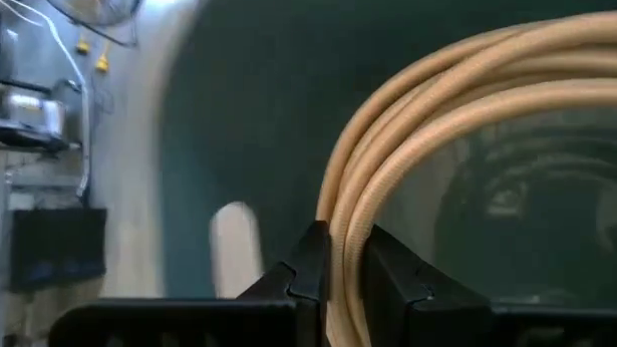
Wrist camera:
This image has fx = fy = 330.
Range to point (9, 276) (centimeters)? 183.7 centimeters
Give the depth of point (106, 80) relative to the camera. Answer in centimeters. 231.2 centimeters
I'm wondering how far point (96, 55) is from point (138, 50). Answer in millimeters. 599 millimeters
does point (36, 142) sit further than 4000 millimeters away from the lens No
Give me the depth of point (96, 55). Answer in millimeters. 2424 millimeters
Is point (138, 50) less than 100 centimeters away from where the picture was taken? No
